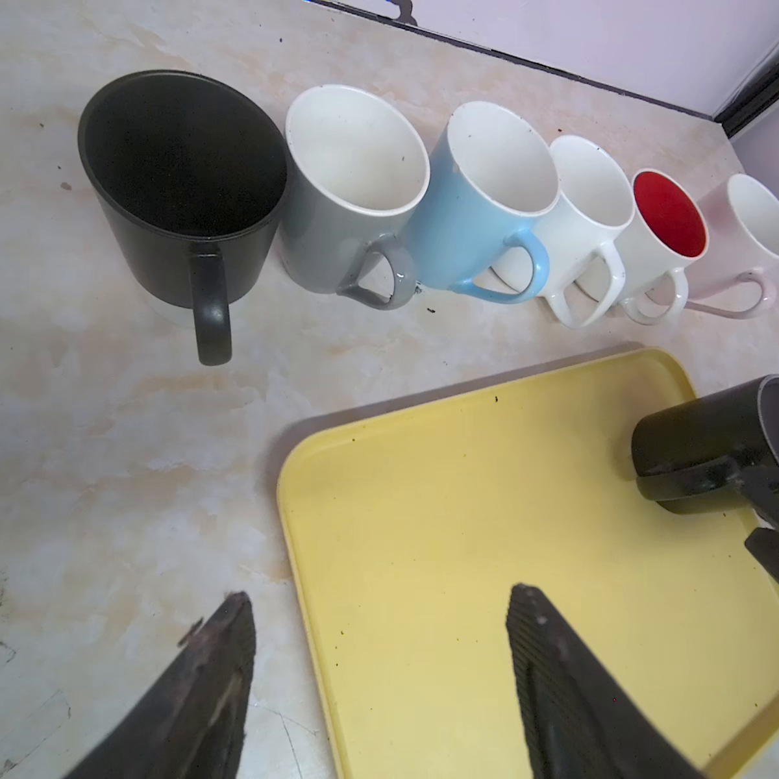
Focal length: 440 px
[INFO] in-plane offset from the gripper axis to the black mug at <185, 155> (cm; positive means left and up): (+10, +8)
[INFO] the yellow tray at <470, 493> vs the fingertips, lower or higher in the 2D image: higher
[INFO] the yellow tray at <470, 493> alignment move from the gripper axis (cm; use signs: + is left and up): (-6, -11)
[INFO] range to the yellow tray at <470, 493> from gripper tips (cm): 21
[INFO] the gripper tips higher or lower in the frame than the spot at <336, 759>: higher
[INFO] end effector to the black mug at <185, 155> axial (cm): 20
